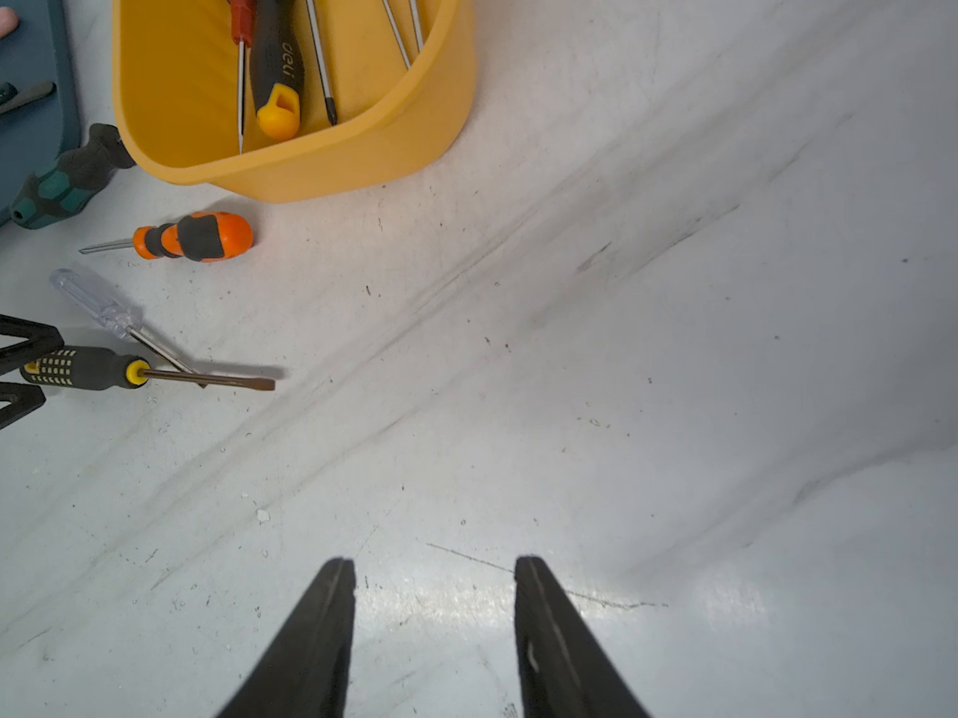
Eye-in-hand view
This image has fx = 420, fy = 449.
Right now, the yellow box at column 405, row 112 is 133 mm from the gripper tips.
The forward distance from the fingertips along the gripper's pointing direction to the black-and-yellow screwdriver at column 89, row 368 is 156 mm.
Before approaching the orange screwdriver at column 211, row 236, the arm must first move 118 mm to the left and 33 mm up.
Measured left/right from the fingertips, the black-and-yellow screwdriver at column 89, row 368 sits 207 mm to the left.
